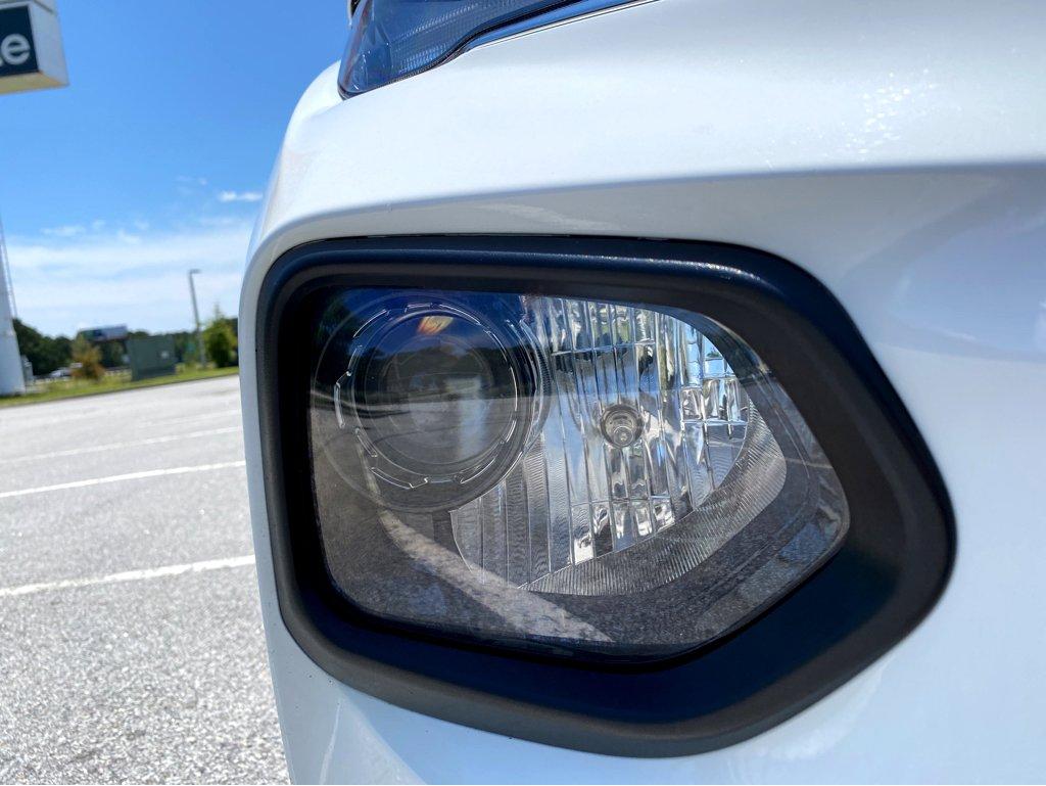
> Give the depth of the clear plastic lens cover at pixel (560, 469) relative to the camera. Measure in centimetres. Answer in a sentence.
The clear plastic lens cover at pixel (560, 469) sits 43cm from the camera.
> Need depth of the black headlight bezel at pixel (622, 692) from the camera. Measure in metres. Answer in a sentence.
In this image, the depth of the black headlight bezel at pixel (622, 692) is roughly 0.42m.
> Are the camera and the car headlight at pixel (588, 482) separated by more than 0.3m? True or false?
True.
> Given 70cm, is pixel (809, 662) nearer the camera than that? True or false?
True.
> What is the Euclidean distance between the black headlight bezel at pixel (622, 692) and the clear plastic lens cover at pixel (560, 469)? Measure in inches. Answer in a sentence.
Between the black headlight bezel at pixel (622, 692) and the clear plastic lens cover at pixel (560, 469), the distance is 4in.
